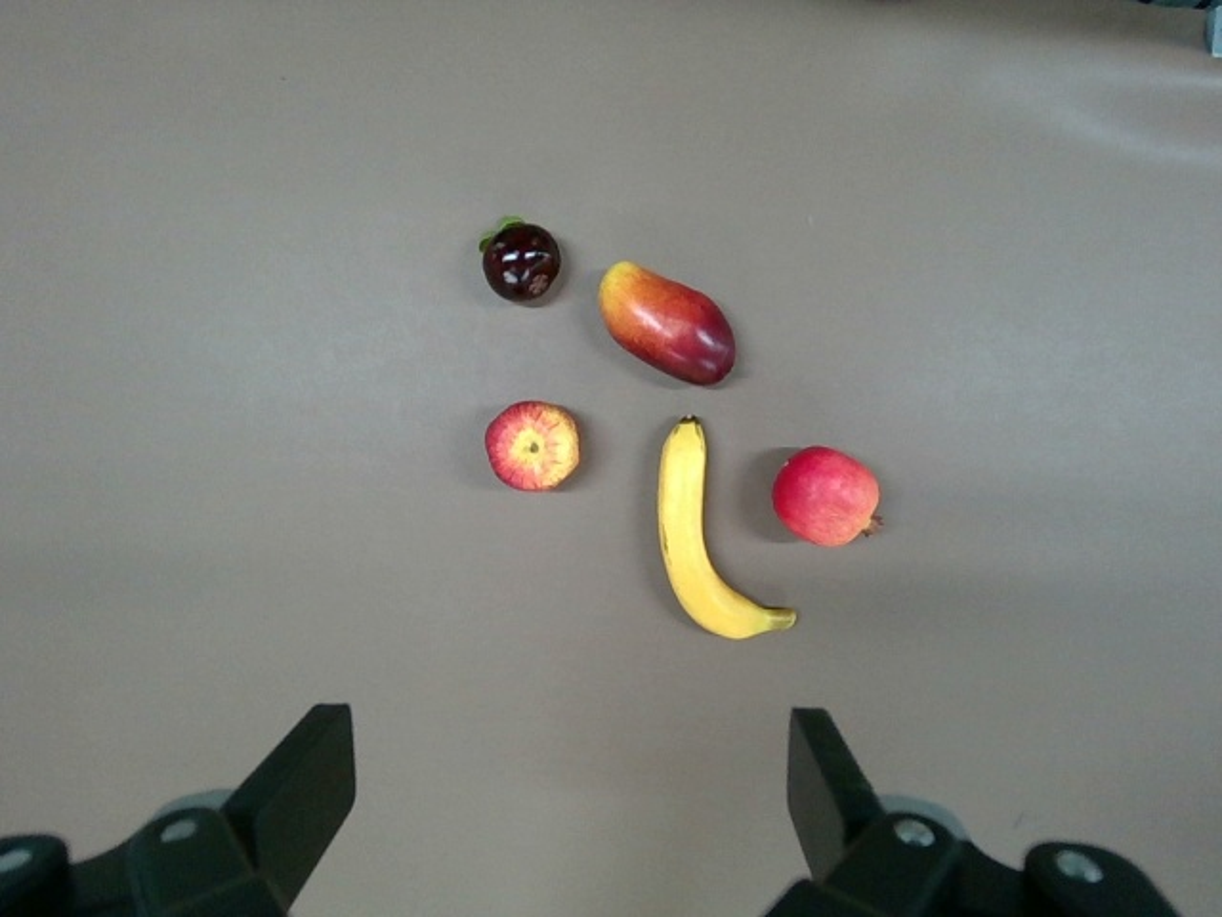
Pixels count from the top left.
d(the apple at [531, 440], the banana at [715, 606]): 20 centimetres.
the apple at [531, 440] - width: 7 centimetres.
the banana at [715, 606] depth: 59 centimetres.
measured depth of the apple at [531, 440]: 56 centimetres.
